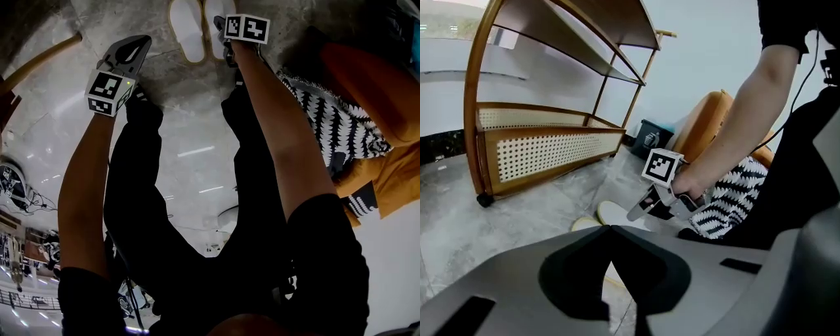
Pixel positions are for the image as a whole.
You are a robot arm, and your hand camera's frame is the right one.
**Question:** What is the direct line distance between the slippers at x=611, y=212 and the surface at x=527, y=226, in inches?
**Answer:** roughly 9.0in

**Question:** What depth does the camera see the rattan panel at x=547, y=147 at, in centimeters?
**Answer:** roughly 27.3cm

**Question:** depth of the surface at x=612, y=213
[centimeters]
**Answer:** roughly 35.6cm

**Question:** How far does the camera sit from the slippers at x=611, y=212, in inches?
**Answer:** roughly 14.1in

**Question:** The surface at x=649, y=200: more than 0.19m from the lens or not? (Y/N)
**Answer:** Y

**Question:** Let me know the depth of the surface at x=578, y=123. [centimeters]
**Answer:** roughly 70.7cm

